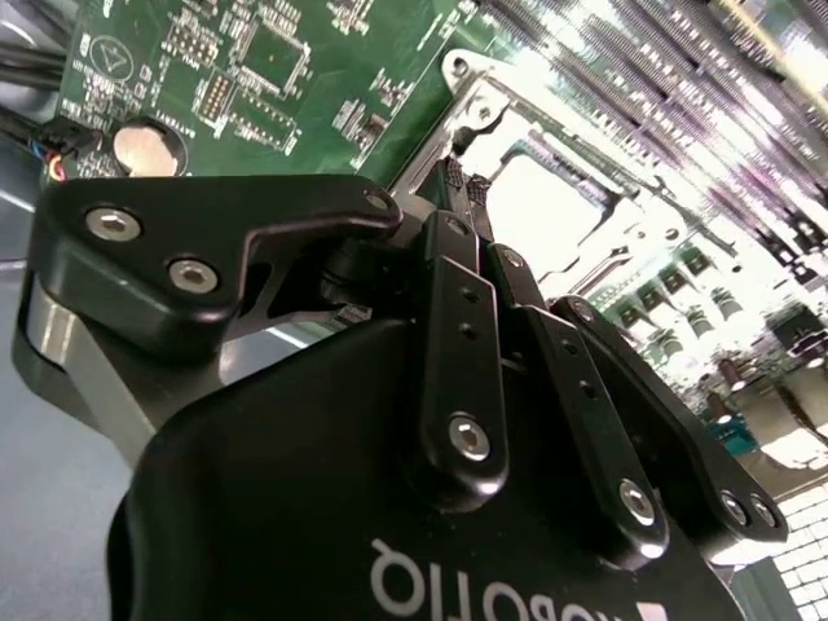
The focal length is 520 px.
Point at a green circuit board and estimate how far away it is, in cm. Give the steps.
Pixel: (272, 87)
Edge pixels: (61, 91), (448, 91)
Apparent span = 448 − 61 = 387 px
True span ≈ 12.0 cm
Depth = focal length × true span ÷ apparent span = 520 × 12.0 ÷ 387 = 16.1 cm
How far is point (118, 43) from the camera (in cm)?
14.8
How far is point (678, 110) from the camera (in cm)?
15.0
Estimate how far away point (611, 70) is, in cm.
14.4
